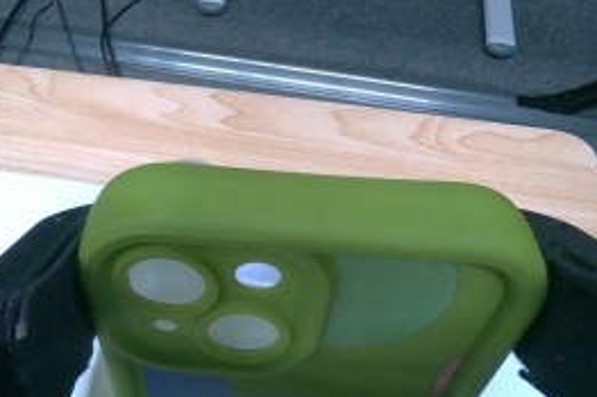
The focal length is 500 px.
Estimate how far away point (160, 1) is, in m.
1.341
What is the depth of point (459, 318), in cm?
7.9
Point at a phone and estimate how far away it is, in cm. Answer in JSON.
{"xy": [316, 305], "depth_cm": 7.7}
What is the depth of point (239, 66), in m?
1.212
